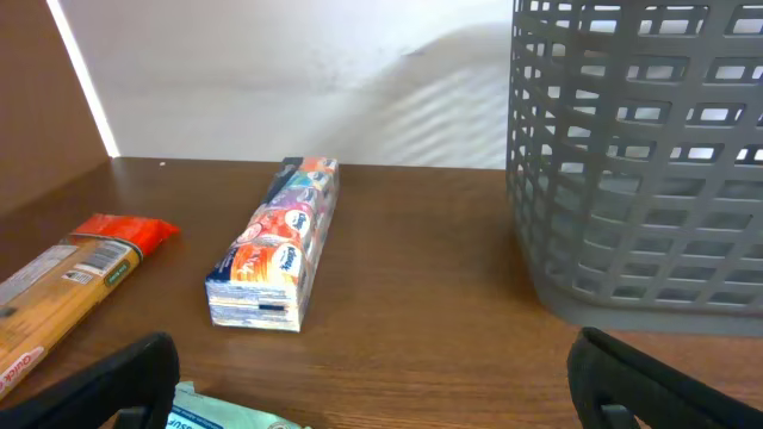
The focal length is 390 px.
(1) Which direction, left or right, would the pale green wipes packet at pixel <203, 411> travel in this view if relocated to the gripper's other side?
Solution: Right.
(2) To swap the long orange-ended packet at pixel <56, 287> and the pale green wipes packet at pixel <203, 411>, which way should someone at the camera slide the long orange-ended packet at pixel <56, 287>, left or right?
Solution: Right.
